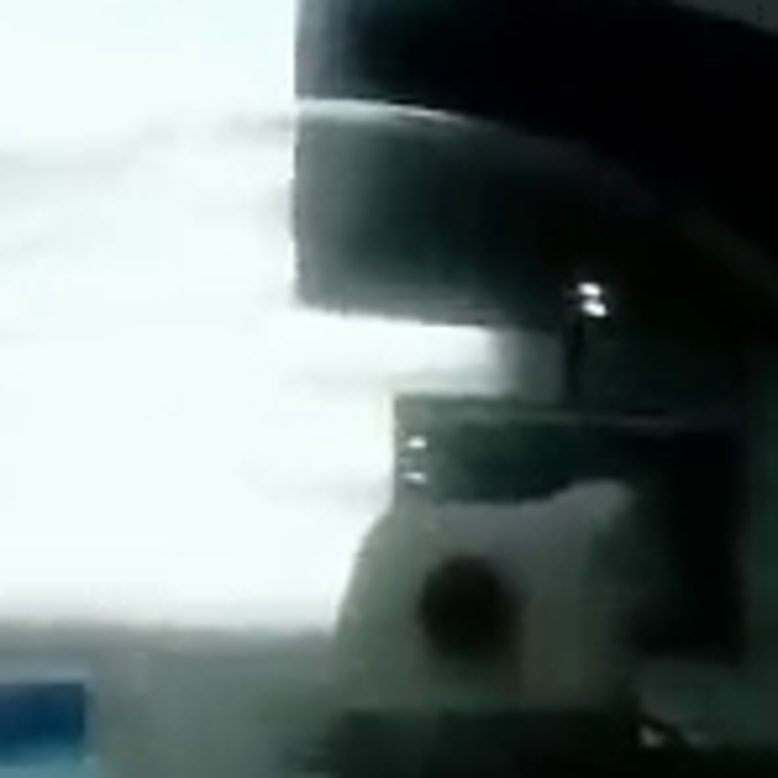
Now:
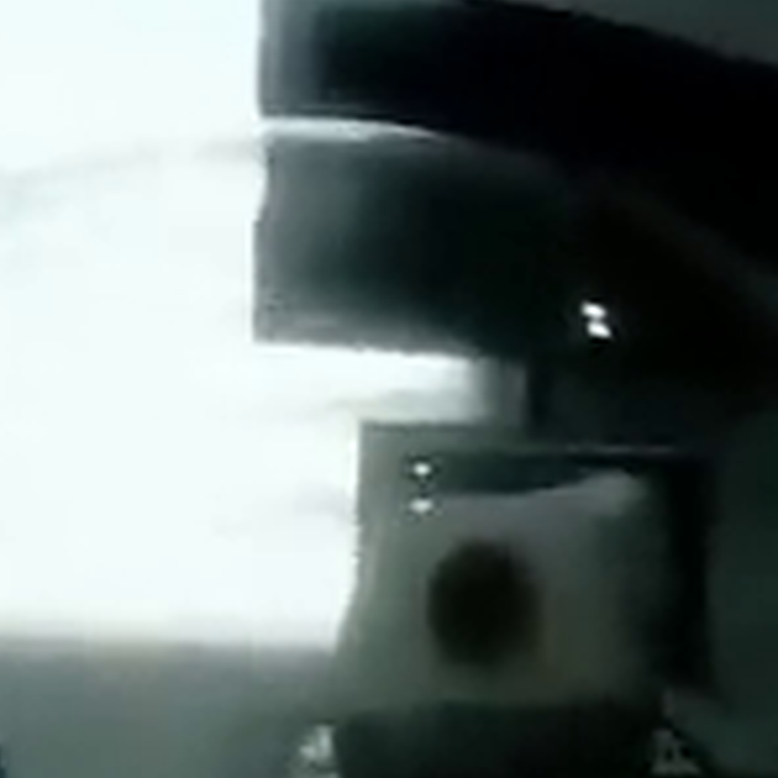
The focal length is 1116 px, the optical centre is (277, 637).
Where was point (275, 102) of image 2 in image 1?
[308, 78]
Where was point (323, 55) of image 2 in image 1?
[357, 27]
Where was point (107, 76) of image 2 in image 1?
[128, 54]
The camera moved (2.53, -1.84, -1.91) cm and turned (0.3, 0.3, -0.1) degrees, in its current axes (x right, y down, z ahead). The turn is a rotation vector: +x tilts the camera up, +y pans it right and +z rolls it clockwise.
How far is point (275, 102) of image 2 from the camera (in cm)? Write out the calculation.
Same point in image 1: (308, 78)
Lens distortion: too large to triangulate
Depth ≈ 87.4 cm
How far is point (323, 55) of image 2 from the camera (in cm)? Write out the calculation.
Same point in image 1: (357, 27)
Lens distortion: too large to triangulate
Depth ≈ 88.1 cm
